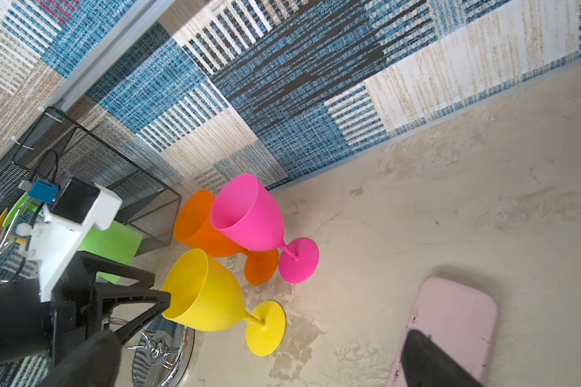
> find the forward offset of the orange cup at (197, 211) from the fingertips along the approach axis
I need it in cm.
34.6cm
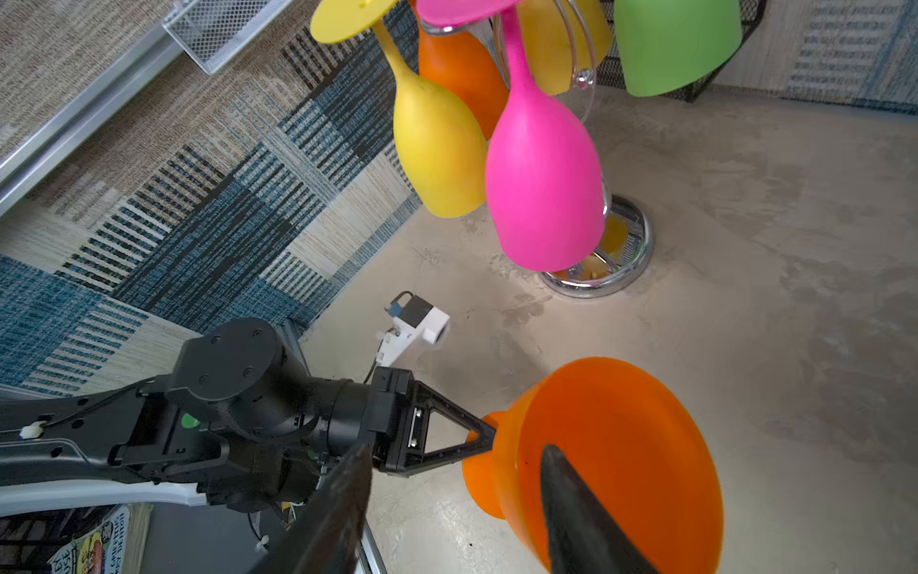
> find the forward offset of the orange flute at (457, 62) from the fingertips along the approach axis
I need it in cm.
30.6cm
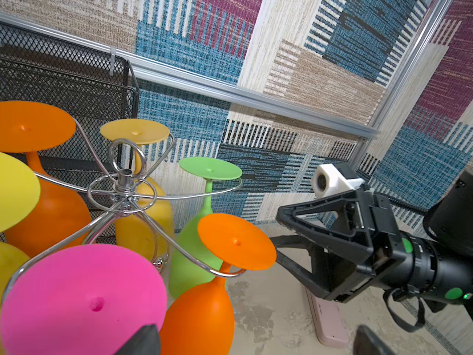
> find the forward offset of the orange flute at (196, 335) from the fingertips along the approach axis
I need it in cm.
8.4cm
